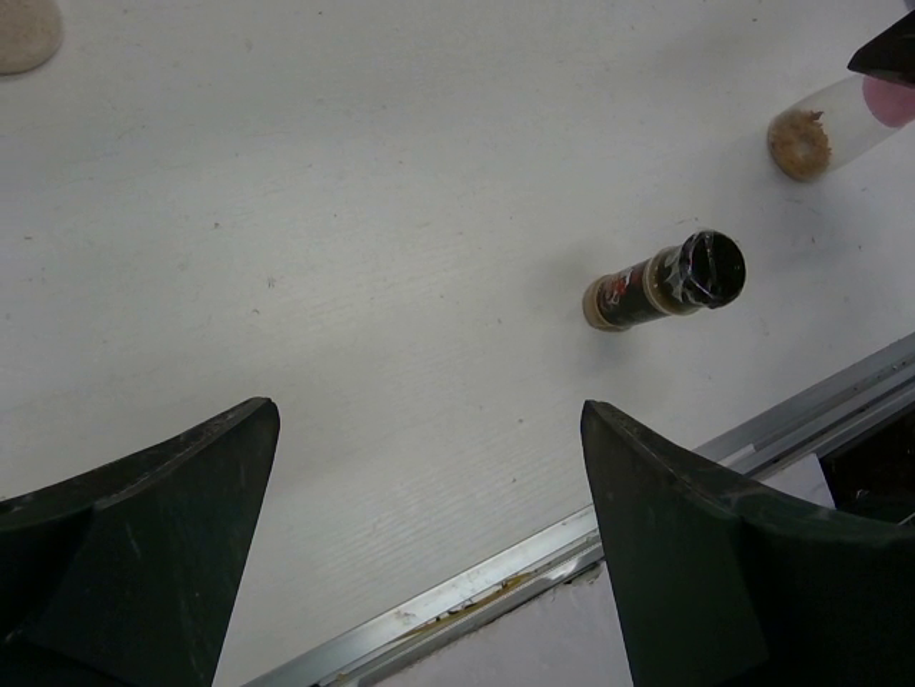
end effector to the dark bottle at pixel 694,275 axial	5.1 inches.
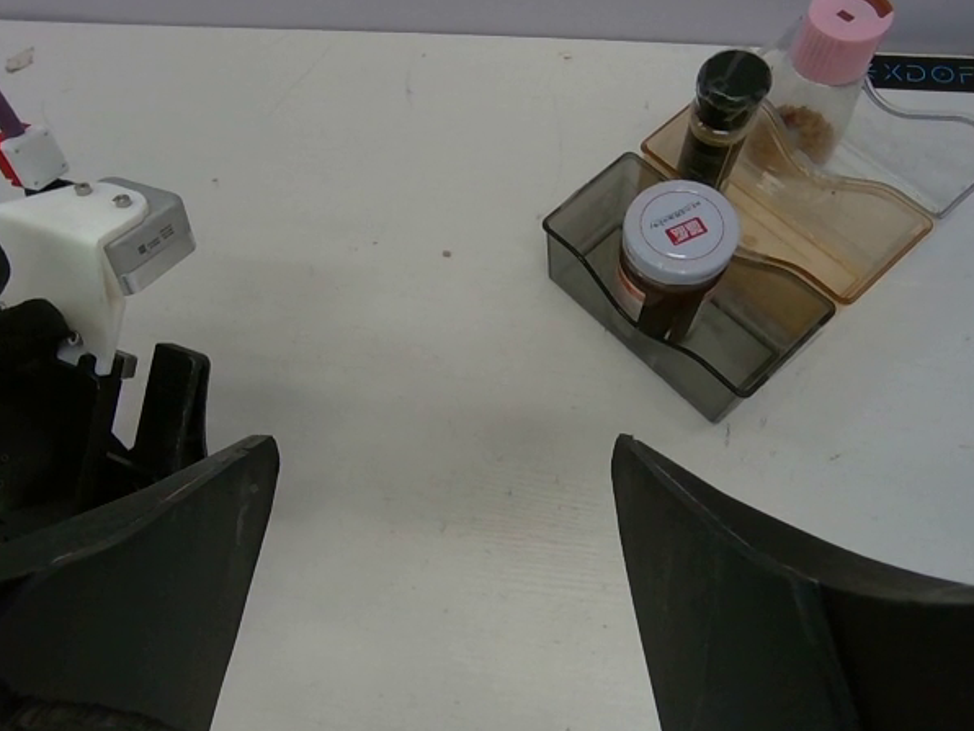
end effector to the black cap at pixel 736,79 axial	11.3 inches.
